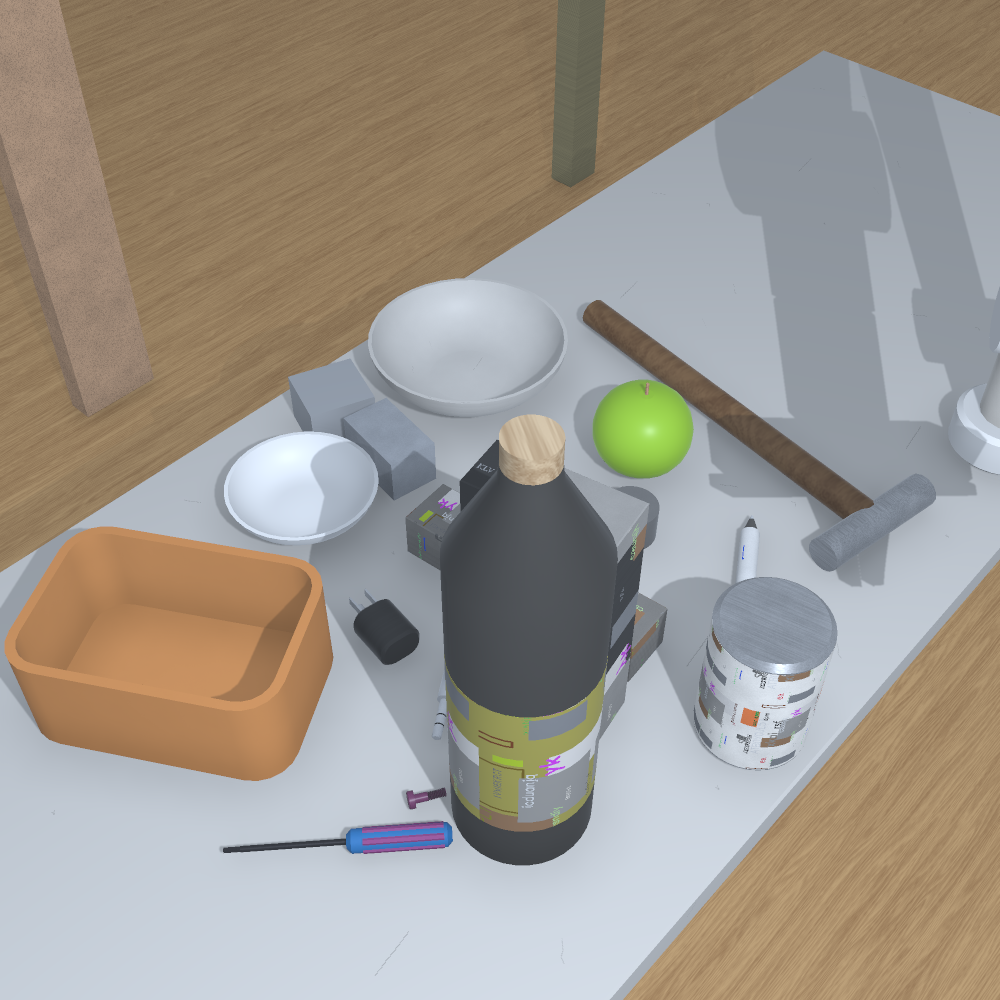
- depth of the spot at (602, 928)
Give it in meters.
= 0.736
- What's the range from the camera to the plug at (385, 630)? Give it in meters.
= 0.855
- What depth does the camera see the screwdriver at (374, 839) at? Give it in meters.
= 0.758
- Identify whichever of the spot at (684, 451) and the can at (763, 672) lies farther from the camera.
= spot at (684, 451)
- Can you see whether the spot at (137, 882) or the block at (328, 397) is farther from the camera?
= block at (328, 397)
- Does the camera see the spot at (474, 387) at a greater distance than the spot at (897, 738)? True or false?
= False.
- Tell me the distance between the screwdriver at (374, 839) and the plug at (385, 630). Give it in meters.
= 0.150
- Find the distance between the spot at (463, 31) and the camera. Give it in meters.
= 3.415
